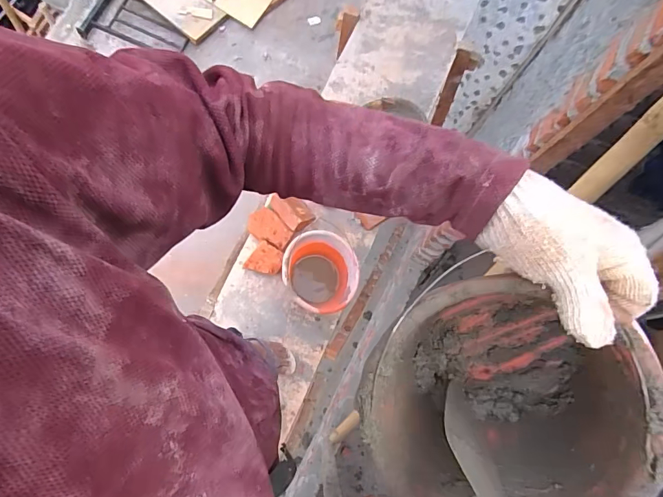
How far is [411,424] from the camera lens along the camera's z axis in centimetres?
231.2

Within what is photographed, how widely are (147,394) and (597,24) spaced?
5.211 ft

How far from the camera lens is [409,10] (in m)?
1.757

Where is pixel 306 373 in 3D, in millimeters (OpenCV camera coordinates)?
(-89, 414, 1307)

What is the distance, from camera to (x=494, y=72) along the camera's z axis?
2.356 meters

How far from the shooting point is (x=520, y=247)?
0.291 meters

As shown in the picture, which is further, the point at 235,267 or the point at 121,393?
the point at 235,267

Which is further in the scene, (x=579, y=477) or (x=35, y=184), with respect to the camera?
(x=579, y=477)

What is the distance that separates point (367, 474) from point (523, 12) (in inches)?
93.97

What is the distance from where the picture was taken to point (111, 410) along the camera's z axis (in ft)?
0.559

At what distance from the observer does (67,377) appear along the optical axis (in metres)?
0.152

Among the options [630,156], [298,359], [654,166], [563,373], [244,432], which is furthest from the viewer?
[654,166]

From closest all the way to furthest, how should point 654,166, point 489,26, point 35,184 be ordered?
point 35,184 → point 654,166 → point 489,26

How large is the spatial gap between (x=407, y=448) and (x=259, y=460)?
224.4cm

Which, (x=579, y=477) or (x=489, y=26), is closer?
(x=579, y=477)

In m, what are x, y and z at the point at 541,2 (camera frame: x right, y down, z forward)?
(0.832, -0.984, 1.966)

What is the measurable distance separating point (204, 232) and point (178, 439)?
2.537m

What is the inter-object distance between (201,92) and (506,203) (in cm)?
21.8

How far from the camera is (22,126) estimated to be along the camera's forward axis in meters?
0.163

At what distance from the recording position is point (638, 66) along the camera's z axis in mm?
994

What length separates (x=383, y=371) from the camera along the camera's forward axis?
37.2 centimetres

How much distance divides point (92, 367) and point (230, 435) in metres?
0.126

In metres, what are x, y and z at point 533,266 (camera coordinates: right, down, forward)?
(0.129, 0.015, 0.292)
